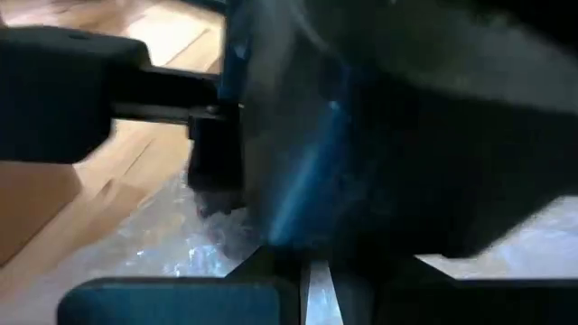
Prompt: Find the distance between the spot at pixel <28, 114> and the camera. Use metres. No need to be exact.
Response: 0.09 metres or so.

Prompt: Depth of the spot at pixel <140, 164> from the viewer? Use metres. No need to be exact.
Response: It's 0.25 metres away.

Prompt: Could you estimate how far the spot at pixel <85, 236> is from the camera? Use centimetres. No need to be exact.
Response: Looks like 20 centimetres.

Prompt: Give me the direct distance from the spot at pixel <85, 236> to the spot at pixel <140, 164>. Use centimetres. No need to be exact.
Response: Best guess: 7 centimetres.

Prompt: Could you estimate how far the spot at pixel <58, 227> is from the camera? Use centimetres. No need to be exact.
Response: That's 20 centimetres.

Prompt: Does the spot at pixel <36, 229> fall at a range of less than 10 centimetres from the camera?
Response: nope

